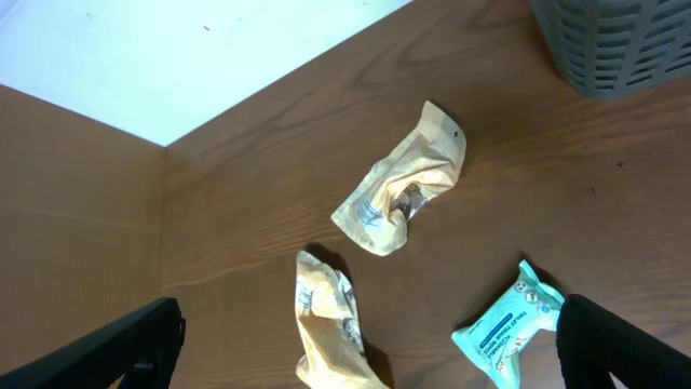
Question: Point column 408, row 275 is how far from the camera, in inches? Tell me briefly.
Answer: About 18.5 inches from the camera.

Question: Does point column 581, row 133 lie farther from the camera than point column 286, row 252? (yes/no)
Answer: No.

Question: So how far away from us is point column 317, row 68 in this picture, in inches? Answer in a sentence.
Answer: Point column 317, row 68 sits about 25.6 inches away.

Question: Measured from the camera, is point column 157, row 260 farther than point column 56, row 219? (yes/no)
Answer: Yes.

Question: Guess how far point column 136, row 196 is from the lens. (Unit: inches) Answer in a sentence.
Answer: That's 29.7 inches.

